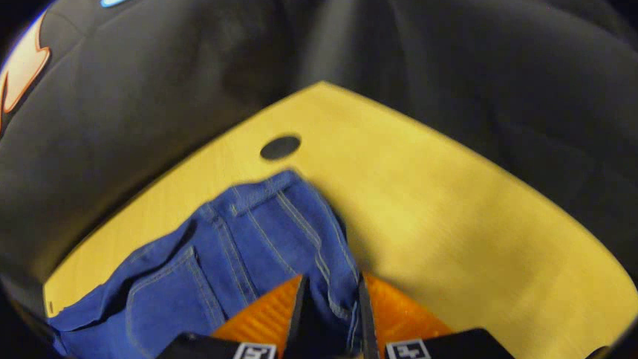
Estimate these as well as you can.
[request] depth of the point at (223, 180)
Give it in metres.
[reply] Roughly 0.291 m.
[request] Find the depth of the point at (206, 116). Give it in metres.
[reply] Around 0.334 m.
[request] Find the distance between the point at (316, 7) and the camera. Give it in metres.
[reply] Estimated at 0.328 m.
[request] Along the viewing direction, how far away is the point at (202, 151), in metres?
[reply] It's 0.358 m away.
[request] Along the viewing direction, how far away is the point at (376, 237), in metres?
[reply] About 0.182 m.
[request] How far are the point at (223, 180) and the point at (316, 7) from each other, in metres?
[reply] roughly 0.382 m
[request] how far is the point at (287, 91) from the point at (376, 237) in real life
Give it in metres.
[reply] Looks like 0.347 m.
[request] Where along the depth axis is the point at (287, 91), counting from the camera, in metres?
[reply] 0.410 m from the camera.
